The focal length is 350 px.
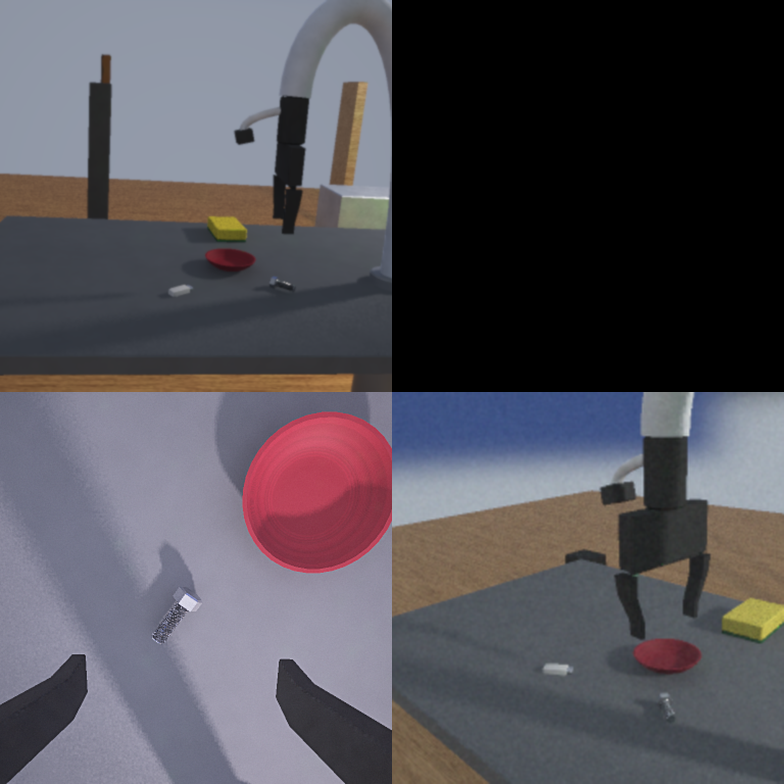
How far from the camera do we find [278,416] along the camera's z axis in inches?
9.52

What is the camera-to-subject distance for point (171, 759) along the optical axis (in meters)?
0.312

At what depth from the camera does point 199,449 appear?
24.5 cm

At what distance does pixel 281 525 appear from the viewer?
10.12 inches

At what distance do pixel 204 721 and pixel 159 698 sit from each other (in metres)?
0.045

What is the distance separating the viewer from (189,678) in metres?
0.292

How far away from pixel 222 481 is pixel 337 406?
91mm

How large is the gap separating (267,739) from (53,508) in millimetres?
262

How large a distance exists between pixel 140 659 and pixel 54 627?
0.075m

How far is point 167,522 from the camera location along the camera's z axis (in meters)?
0.257

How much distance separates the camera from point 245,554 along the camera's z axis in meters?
0.266

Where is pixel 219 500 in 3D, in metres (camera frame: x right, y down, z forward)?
(0.017, -0.064, 0.255)

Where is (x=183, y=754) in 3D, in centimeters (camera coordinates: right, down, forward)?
(-1.2, 14.9, 31.1)

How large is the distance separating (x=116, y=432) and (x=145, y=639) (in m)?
0.157

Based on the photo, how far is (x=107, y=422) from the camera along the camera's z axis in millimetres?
238

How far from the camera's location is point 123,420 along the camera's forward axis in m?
0.238

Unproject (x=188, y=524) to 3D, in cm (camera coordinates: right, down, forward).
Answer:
(-0.6, -4.7, 25.8)
